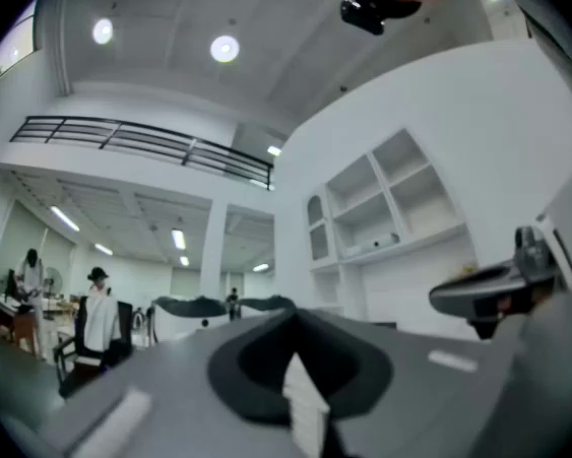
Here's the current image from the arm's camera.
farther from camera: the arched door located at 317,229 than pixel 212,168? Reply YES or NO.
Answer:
NO
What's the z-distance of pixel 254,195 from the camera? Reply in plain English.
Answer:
Close to 2.43m.
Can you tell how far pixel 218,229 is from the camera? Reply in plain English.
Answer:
1.93m or so.
